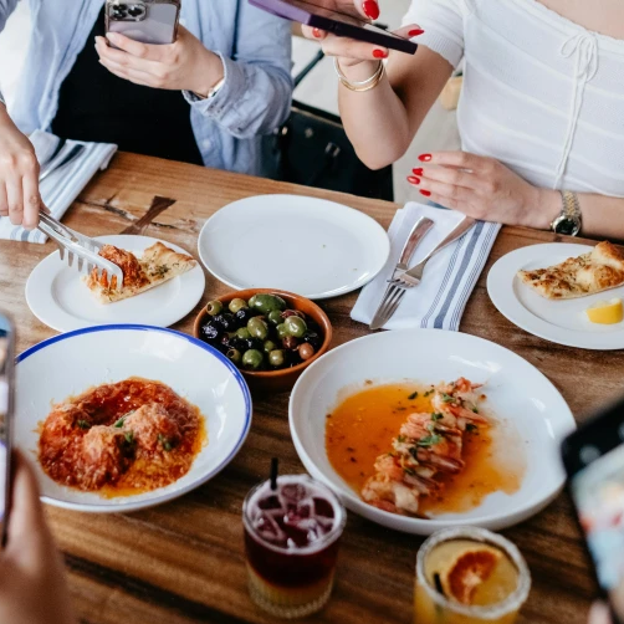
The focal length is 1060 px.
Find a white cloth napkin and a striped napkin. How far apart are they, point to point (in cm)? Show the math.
White cloth napkin: at (438, 271), depth ≈ 108.8 cm
Striped napkin: at (50, 185), depth ≈ 124.4 cm
Gap in the image plane ≈ 43.7 cm
Depth gap = 124.4 - 108.8 = 15.6 cm
Distance = sqrt(gap in the image plane^2 + depth gap^2) = sqrt(43.7^2 + 15.6^2) = 46.4 cm
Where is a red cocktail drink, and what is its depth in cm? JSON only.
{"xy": [292, 545], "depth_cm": 73.8}
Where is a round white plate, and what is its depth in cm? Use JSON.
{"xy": [431, 367], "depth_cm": 96.7}
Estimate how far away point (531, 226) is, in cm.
118.2
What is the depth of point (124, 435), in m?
0.867
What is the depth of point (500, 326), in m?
1.021
